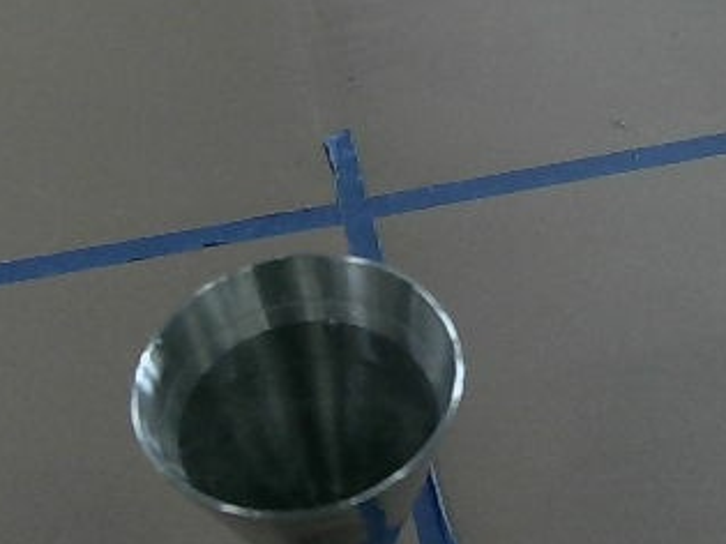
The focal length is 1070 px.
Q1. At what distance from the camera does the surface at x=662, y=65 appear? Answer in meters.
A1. 0.390 m or so.

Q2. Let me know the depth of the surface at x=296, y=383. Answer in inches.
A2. Somewhere near 7.0 in.

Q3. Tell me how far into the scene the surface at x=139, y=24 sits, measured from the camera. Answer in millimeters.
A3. That's 436 mm.

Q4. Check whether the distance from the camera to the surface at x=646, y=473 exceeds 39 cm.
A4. nope

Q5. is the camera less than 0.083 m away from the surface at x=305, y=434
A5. nope

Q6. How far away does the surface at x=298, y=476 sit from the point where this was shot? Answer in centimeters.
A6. Maybe 18.4 cm.

